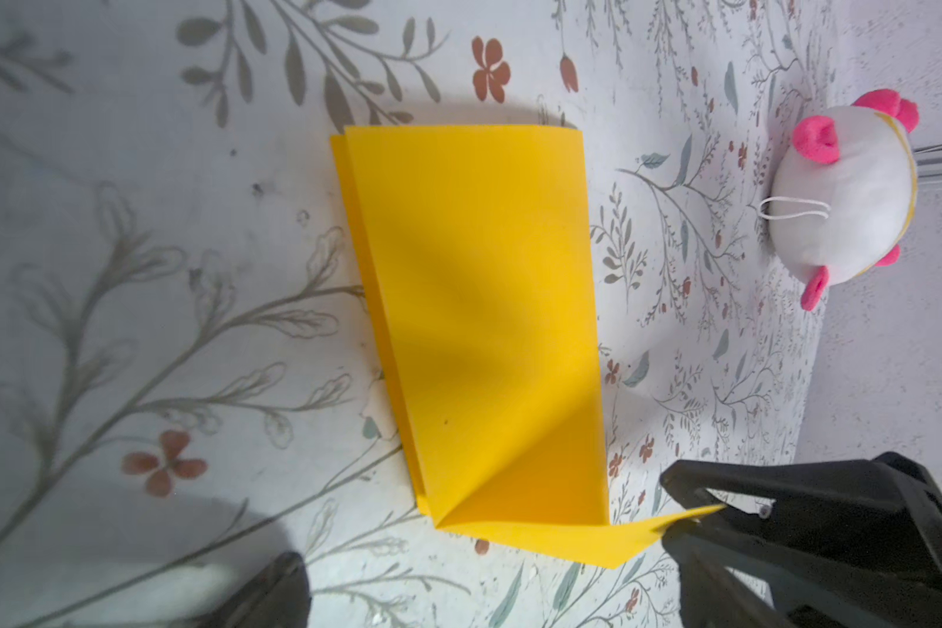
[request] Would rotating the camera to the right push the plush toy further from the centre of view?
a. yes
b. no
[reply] b. no
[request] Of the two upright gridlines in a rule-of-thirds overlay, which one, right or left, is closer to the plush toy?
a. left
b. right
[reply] b. right
